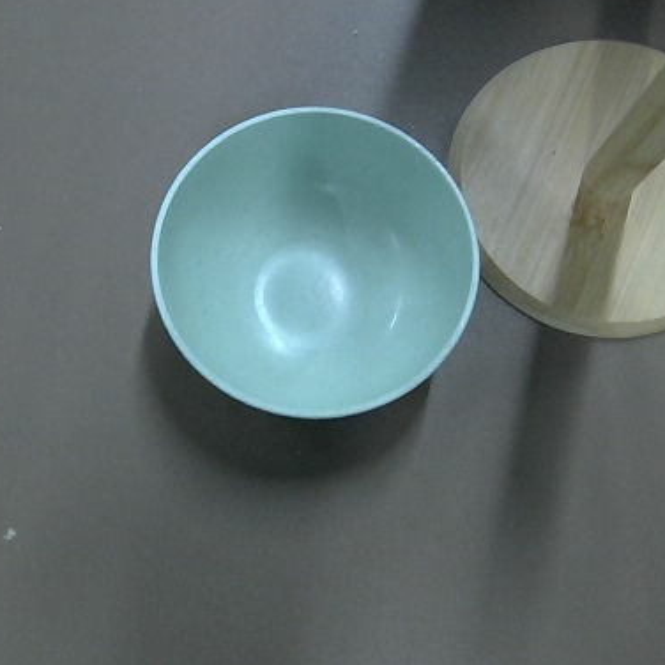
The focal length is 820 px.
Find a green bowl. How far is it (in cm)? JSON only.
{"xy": [315, 264], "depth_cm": 38.1}
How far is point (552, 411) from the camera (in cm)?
37.5
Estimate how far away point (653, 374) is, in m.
0.378
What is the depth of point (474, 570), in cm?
36.1
